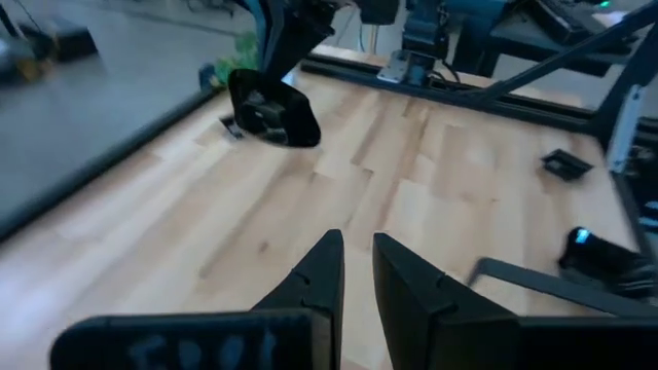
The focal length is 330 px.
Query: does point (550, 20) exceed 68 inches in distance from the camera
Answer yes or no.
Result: No.
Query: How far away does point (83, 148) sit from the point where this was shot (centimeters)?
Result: Approximately 194 centimeters.
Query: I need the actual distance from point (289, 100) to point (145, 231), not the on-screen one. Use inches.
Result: My estimate is 10 inches.
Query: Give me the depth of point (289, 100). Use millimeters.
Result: Looks like 296 millimeters.
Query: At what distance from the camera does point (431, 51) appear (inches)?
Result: Depth: 26 inches.
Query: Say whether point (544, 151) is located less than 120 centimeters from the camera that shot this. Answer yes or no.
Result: Yes.
